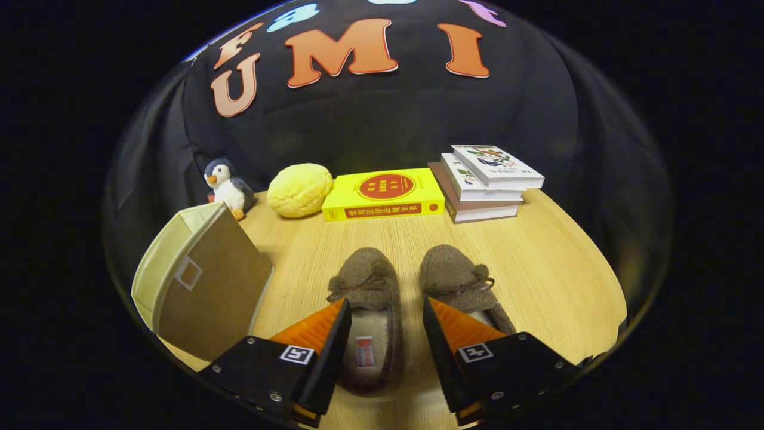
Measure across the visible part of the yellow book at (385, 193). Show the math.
Actual size: about 25.6 cm
Endpoints: (325, 198), (440, 190)
Apparent size = sqrt((440 - 325)^2 + (198 - 190)^2) = 115 px
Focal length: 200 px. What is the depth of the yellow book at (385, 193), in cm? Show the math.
Distance = focal length * actual size / apparent size = 200 * 25.6 / 115 = 44.5 cm
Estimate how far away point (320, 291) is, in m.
0.262
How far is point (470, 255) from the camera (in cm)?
30.1
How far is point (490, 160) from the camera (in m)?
0.403
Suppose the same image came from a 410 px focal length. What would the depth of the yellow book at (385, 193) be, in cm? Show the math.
Distance = focal length * actual size / apparent size = 410 * 25.6 / 115 = 91.3 cm
